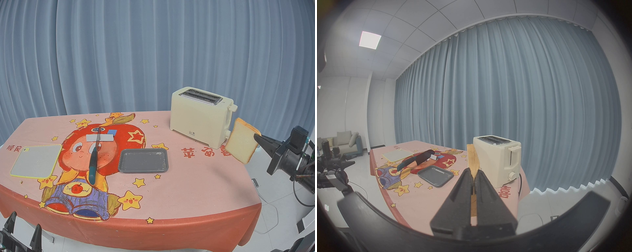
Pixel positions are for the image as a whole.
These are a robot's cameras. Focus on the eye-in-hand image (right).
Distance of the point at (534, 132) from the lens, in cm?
~87.2 centimeters
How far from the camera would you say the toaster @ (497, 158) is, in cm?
~26.6 centimeters
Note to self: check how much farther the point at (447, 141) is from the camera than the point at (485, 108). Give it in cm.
~27.3 centimeters
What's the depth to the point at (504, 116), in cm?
~100.1 centimeters
